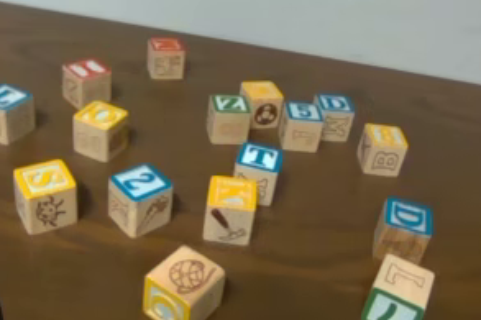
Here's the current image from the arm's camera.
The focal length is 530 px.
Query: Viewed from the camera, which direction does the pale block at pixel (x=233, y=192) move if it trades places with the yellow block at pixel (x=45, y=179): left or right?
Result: left
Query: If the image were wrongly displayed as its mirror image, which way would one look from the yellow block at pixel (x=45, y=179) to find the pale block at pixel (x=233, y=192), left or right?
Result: left
